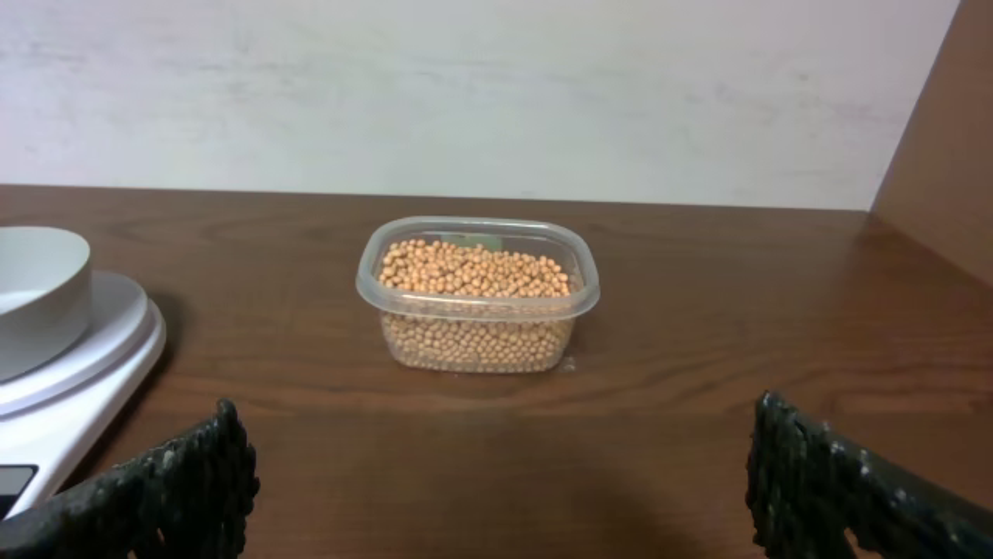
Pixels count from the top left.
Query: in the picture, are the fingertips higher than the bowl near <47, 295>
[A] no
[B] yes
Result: A
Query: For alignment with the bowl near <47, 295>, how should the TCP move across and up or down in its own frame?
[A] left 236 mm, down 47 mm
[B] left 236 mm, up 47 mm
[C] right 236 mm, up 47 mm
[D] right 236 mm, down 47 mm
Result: A
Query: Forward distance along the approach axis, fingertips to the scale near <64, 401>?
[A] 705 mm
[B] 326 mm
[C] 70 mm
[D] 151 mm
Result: D
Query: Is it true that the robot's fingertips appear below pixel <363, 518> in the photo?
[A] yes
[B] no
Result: B
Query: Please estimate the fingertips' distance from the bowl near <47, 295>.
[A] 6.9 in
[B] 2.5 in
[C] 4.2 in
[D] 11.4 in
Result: D
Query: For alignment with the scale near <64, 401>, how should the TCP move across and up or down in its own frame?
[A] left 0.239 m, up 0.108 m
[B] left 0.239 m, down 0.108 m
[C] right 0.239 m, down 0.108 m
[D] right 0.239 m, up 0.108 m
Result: B
